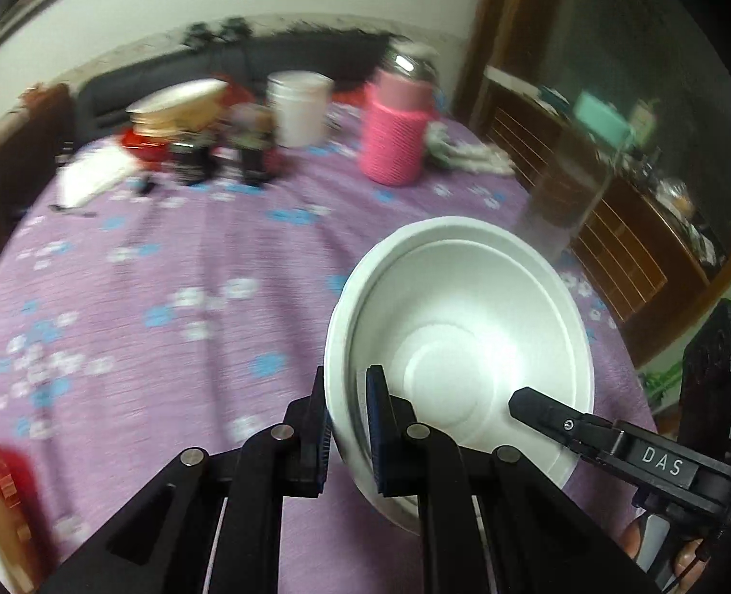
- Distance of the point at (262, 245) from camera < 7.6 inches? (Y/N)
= N
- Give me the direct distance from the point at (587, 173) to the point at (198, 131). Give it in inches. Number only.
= 17.2
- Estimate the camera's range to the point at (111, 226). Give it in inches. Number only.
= 9.5
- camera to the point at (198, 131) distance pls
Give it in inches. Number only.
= 11.5
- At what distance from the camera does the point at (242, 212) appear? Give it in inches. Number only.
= 10.8
